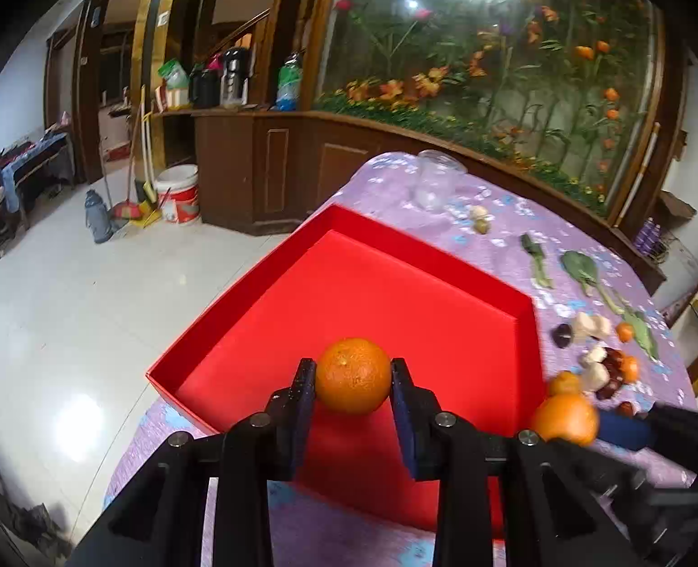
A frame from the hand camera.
Euclidean distance the spot at (x=237, y=395) to the spot at (x=566, y=401) (centimeters): 18.2
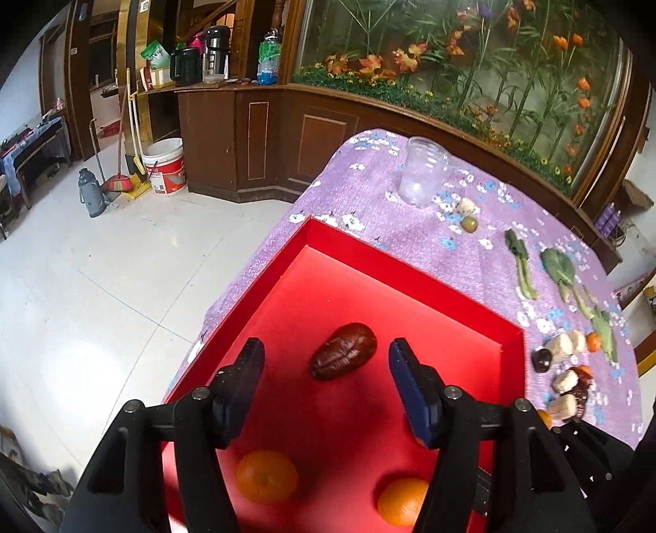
Euclidean distance the spot at (x=362, y=440) to the spot at (x=517, y=279) (centimeters): 30.9
